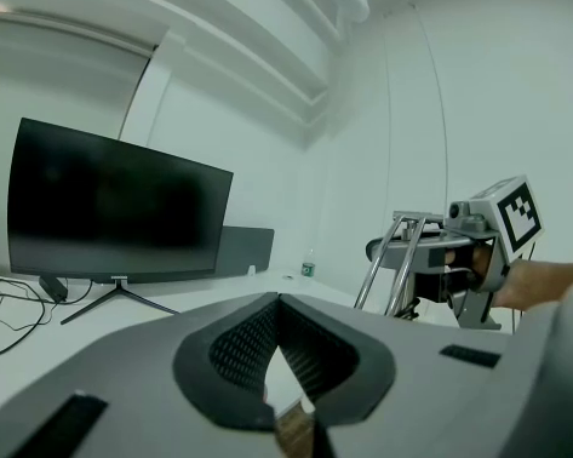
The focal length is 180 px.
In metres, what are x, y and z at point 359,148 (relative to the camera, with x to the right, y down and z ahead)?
(0.442, -0.476, 0.993)

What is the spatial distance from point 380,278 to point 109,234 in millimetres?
1096

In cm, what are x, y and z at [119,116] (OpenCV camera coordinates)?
(-70.8, -45.6, 51.1)

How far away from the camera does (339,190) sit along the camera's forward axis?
1.071m

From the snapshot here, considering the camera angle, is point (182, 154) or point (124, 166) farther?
point (182, 154)

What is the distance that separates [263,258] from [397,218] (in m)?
0.840

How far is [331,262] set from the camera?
3.580 feet

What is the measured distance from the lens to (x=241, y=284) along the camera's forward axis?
80.3 cm

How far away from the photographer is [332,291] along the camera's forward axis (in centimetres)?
93.0

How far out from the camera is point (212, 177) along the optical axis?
52.8 centimetres

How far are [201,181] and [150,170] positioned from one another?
0.494 ft

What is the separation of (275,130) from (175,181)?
2.337 feet

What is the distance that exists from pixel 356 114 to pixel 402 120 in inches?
11.54

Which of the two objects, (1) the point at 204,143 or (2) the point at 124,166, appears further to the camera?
(1) the point at 204,143

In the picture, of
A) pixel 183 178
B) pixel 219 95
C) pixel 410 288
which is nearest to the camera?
pixel 410 288

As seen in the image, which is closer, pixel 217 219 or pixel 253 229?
pixel 217 219

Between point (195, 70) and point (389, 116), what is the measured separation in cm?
104.7

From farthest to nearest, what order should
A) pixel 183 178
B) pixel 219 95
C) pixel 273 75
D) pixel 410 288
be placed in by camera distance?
pixel 273 75, pixel 219 95, pixel 183 178, pixel 410 288

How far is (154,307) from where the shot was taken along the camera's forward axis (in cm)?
46.4

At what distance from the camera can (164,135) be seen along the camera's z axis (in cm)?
55.9

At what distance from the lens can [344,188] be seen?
1.052 meters

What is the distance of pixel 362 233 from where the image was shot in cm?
98.1

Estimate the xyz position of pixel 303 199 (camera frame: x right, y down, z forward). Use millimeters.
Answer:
(115, -199, 1212)
